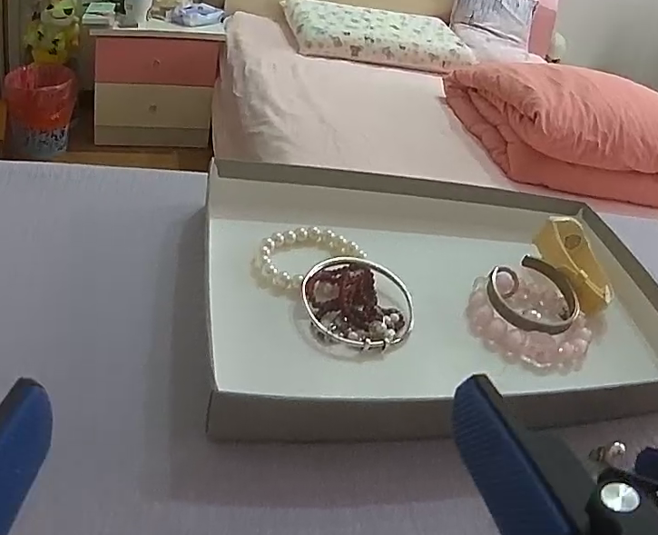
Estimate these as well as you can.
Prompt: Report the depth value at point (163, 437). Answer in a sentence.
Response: The distance from the camera to point (163, 437) comes out to 0.235 m.

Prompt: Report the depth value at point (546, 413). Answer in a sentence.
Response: The distance from the camera to point (546, 413) comes out to 0.271 m.

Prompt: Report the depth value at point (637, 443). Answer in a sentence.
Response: The distance from the camera to point (637, 443) comes out to 0.288 m.

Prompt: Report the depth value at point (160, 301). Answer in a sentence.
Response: The distance from the camera to point (160, 301) comes out to 0.303 m.

